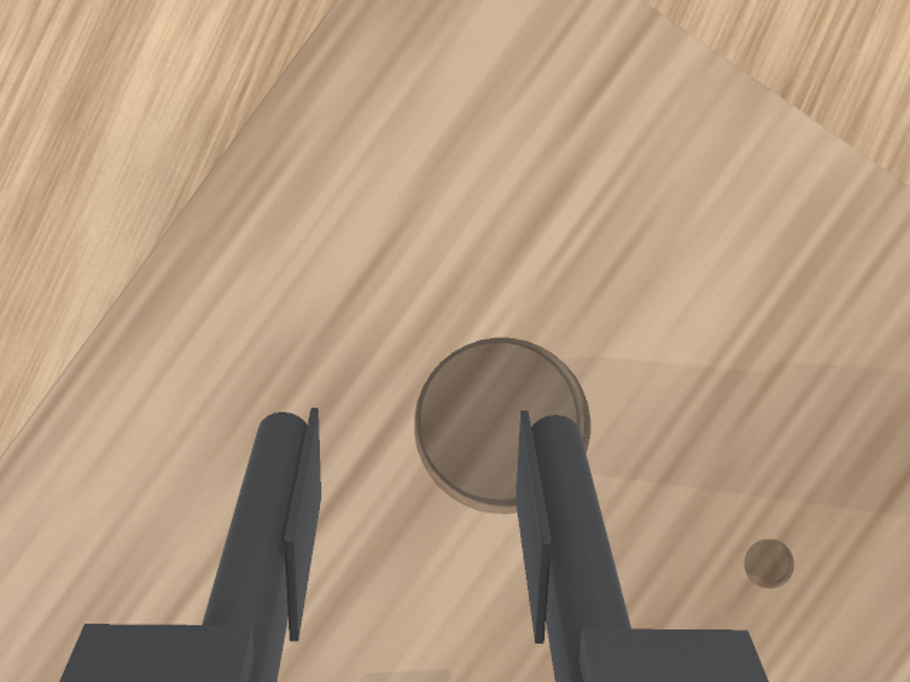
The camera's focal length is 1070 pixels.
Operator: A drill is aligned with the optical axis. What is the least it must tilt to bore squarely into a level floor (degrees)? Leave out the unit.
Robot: 3
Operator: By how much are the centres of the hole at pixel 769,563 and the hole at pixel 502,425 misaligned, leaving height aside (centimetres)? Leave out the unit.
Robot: 5
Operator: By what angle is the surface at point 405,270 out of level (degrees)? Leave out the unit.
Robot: 0
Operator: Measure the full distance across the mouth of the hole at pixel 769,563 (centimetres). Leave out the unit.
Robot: 1
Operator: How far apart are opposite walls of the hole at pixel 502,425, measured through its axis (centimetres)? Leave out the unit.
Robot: 3
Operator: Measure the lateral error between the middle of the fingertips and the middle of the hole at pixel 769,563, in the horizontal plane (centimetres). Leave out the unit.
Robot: 7
